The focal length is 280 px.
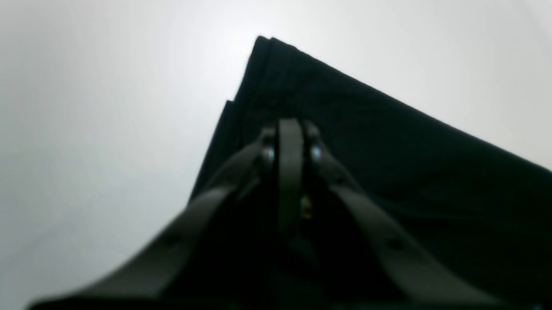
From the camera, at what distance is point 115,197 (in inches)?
5.67

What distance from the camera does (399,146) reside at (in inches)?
7.26

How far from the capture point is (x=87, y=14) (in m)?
0.150

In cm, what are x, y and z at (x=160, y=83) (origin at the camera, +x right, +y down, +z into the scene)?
(-6.4, -4.0, 15.5)

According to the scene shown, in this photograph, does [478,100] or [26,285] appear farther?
[478,100]

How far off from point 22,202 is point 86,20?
0.326ft

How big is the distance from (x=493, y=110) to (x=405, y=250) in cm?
20.9

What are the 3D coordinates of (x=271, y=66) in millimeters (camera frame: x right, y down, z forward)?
(-2, -55, 170)

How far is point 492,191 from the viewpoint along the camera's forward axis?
19.6cm

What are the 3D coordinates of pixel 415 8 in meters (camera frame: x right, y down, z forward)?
(0.103, -0.109, 0.200)

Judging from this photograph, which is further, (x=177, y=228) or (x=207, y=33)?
(x=207, y=33)

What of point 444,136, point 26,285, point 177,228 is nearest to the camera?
point 177,228

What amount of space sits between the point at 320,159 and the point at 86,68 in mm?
134

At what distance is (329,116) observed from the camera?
0.582ft

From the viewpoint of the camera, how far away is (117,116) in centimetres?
14.9

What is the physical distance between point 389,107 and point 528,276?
0.483 ft

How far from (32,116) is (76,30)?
5.0 cm

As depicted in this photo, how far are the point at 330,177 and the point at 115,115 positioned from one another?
4.78 inches

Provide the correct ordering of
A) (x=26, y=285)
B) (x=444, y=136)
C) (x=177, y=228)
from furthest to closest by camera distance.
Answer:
(x=444, y=136) > (x=26, y=285) > (x=177, y=228)

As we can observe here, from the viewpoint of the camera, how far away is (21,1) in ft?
0.471

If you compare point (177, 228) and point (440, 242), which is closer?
point (177, 228)

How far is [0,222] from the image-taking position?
132 millimetres

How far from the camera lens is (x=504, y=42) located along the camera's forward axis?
0.218m
